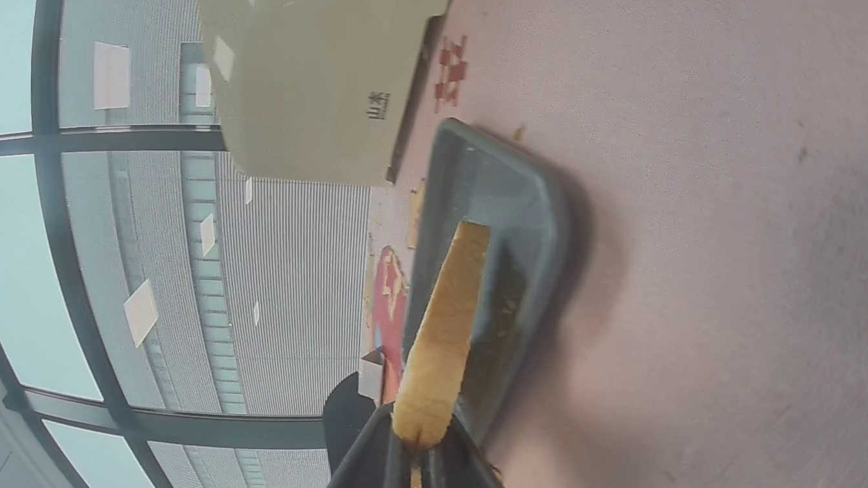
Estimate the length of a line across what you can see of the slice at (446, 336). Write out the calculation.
Actual size ≈ 1.3 cm
Edge pixels: (418, 328), (470, 343)
Size in the image = √((470 - 418)² + (343 - 328)²) = 54 px
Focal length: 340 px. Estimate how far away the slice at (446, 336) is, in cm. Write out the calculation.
Distance = focal length · actual size / size in the image = 340 · 1.3 / 54 = 8.2 cm
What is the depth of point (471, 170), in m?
0.148
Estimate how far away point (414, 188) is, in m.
0.258
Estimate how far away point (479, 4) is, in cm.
14.4
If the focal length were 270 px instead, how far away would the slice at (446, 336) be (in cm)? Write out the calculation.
Distance = focal length · actual size / size in the image = 270 · 1.3 / 54 = 6.5 cm
